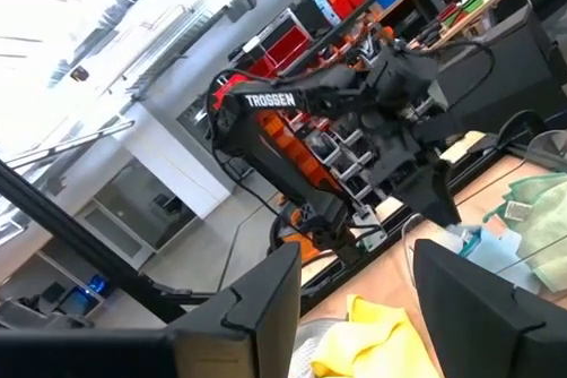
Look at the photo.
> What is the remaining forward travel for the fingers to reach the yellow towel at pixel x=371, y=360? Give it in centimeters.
28.8
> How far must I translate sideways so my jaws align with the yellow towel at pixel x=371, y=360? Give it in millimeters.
57 right
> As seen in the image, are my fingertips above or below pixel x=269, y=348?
above
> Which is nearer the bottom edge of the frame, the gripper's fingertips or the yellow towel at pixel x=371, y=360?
the yellow towel at pixel x=371, y=360
